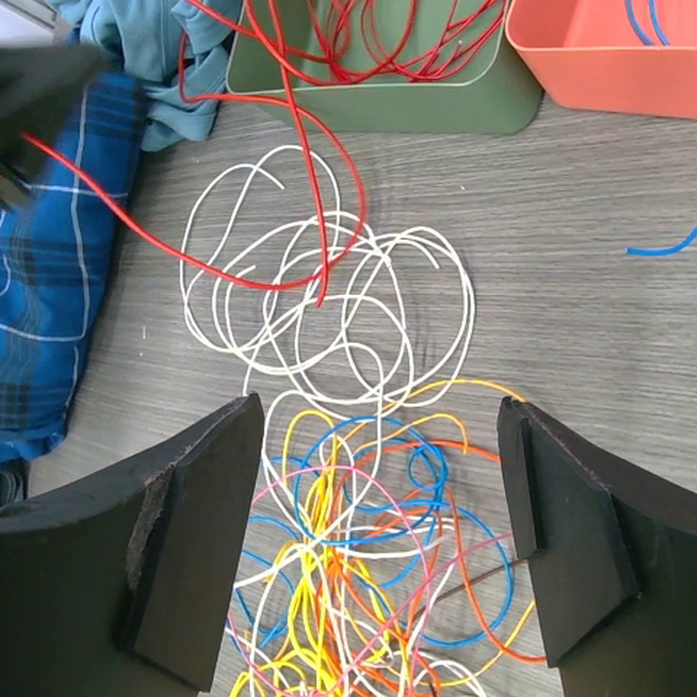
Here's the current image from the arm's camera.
- If this photo were flipped top-to-bottom, on which side of centre would the green tray at (494, 98) be: left or right?
- Right
- Sorting detections by x ascending, would the light blue cloth at (138, 29) come after or before an object sitting exactly at the image centre?
- Before
